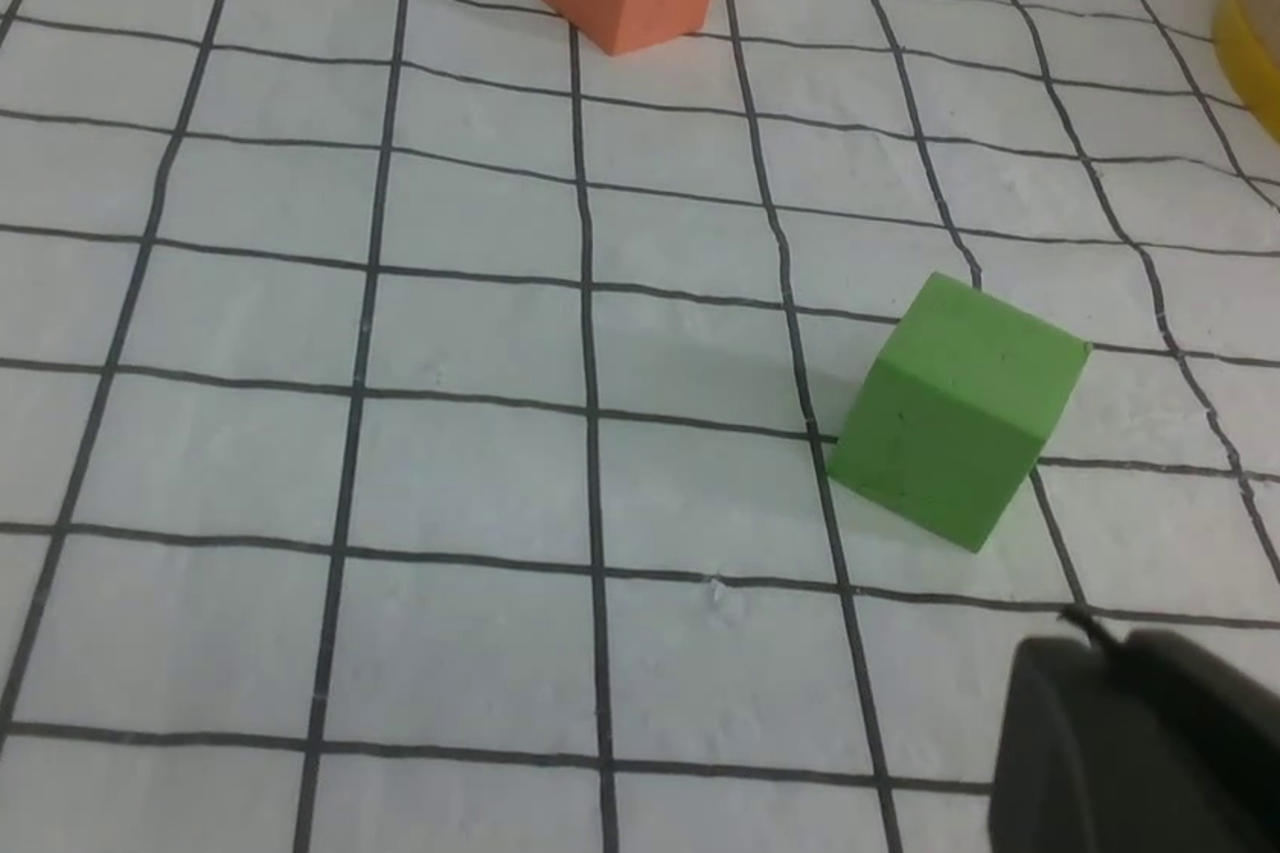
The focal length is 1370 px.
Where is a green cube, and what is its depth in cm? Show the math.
Location: (965, 392)
Opposite edges: (901, 516), (1010, 306)
Apparent span = sqrt((1010 - 901)^2 + (516 - 306)^2) = 237 px
Physical span: about 4.8 cm
Distance from the camera = focal length * physical span / apparent span = 1370 * 4.8 / 237 = 27.7 cm
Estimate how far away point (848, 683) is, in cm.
25.3
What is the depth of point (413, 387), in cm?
28.6
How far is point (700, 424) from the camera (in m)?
0.29
